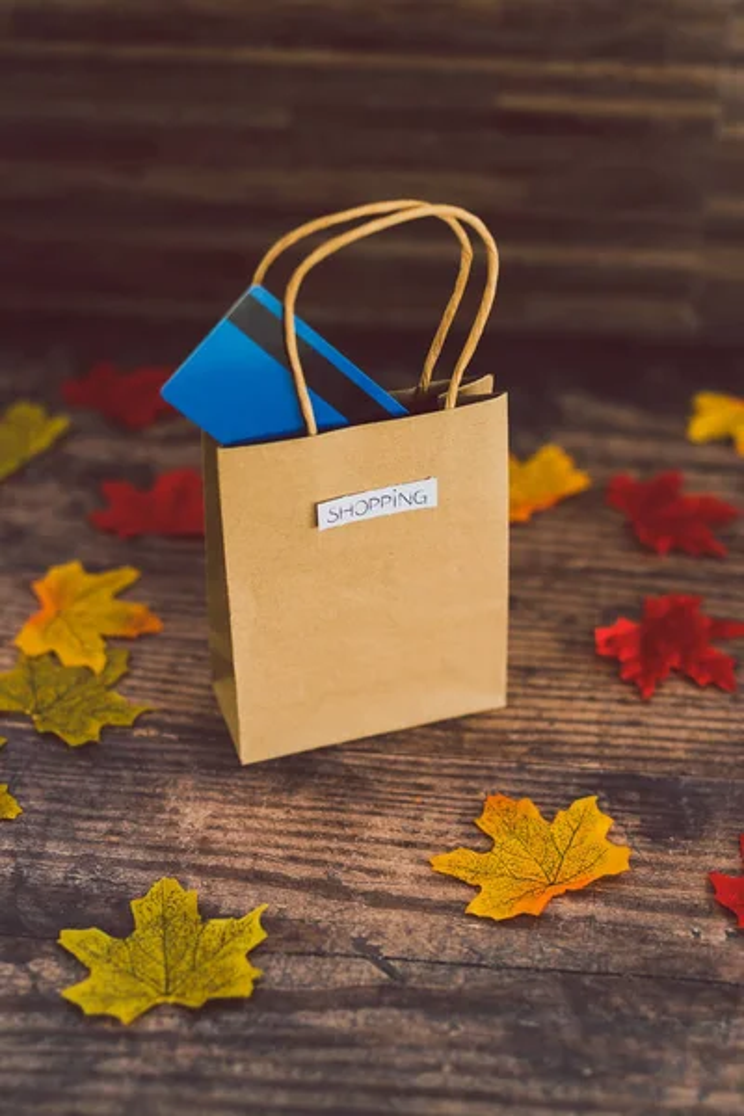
The dark navy card at <265, 380> appears at a camera distance of 0.718 m.
The brown paper bag at <361, 573> sits 0.755 m from the camera.
The paper bag handle at <371, 231> sits 0.681 m from the camera.
The range from the camera to the yellow maple leaf at <164, 956> is 0.707 m.
The white label tag at <378, 503> has a depth from the camera of 0.742 m.
The scene depth at the orange maple leaf at <534, 856> is 0.744 m.
The estimated depth of pixel <603, 878> from the camera is 0.740 m.
As far as I can tell, pixel <32, 717> is 0.809 m from the camera.
